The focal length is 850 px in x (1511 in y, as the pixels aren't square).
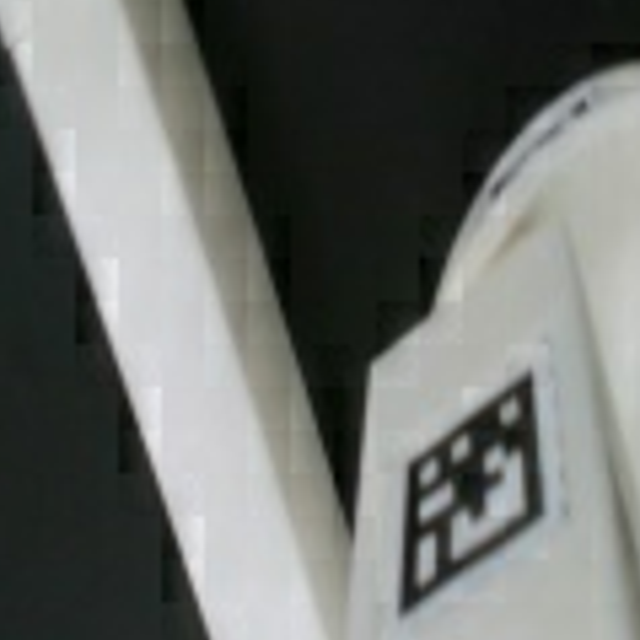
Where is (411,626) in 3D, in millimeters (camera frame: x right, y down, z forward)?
(11, 21, 102)

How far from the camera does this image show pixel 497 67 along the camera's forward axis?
6.68 inches

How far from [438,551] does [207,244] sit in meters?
0.066

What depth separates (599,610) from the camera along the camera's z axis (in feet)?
0.275

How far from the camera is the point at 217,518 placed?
0.523 ft

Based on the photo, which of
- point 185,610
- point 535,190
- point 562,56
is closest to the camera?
point 535,190

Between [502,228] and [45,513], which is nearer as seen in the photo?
[502,228]

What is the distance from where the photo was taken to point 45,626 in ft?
0.675

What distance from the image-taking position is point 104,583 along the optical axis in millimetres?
202

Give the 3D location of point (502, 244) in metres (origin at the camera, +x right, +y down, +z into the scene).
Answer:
(0.032, -0.008, 0.148)

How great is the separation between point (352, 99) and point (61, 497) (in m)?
0.084

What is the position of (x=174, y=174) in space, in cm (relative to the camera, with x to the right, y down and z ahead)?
(-2.5, -1.4, 15.3)

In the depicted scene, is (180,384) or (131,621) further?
(131,621)

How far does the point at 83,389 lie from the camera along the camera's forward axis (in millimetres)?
197

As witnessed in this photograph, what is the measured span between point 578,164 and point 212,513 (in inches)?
2.97

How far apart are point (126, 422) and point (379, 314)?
59mm

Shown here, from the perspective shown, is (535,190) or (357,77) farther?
(357,77)

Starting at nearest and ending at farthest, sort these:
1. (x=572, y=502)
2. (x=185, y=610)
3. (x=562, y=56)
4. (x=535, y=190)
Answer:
(x=572, y=502) < (x=535, y=190) < (x=562, y=56) < (x=185, y=610)

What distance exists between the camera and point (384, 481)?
0.404 ft

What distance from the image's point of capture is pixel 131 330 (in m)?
0.158

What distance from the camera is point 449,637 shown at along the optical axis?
0.096 m

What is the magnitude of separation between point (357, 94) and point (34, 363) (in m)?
0.080

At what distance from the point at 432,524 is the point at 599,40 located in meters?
0.083
